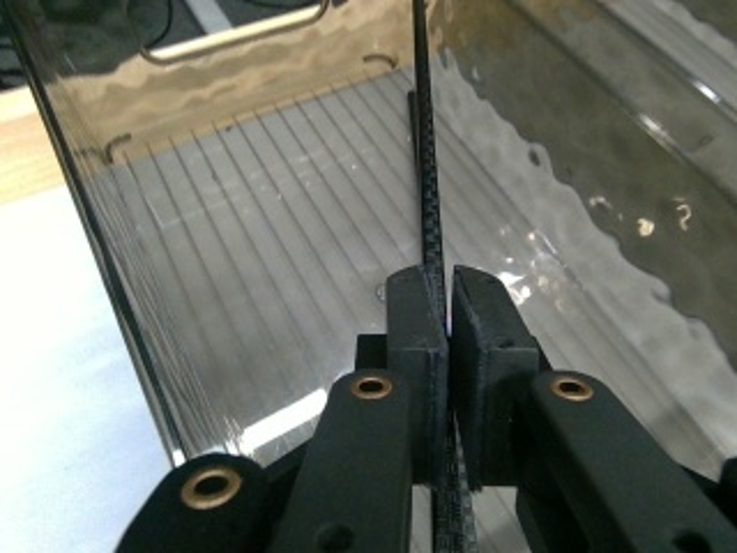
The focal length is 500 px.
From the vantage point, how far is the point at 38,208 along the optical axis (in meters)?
0.220

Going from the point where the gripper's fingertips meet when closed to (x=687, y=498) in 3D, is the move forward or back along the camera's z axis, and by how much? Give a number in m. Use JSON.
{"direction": "back", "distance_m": 0.064}

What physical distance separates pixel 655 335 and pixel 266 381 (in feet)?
0.482

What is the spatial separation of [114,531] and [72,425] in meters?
0.040

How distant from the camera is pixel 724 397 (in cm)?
18.3

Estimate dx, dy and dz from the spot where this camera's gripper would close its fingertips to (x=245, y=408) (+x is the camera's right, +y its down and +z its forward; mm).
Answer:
(-59, 39, 66)

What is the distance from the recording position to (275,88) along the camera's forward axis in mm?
252

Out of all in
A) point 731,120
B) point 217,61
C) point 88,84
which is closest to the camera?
point 731,120

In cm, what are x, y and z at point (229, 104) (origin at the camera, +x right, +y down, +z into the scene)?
(-6.7, -8.3, 24.6)

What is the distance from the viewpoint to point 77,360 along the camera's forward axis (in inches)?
7.45

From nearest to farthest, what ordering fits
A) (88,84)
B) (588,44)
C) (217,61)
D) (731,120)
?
(731,120) < (588,44) < (88,84) < (217,61)

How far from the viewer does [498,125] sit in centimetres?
21.3

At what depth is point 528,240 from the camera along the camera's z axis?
21.4 centimetres

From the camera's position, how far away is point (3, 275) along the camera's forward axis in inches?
8.05

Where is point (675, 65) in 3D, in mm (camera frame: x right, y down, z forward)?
(180, -124, 281)

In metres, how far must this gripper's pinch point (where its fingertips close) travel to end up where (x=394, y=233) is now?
0.105

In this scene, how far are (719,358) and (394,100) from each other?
0.184 meters

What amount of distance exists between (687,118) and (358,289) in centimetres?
13.3

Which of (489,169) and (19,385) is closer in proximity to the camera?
(19,385)

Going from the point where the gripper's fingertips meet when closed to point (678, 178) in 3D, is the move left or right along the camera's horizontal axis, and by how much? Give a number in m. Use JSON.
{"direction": "right", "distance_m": 0.077}

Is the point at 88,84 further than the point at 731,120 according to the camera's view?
Yes

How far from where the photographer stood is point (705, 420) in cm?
17.9

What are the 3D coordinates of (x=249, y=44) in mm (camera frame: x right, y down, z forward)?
(-55, -108, 235)

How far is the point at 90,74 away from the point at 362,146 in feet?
0.380

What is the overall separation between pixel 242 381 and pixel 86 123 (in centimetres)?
13.2

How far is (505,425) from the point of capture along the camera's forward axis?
0.249 feet
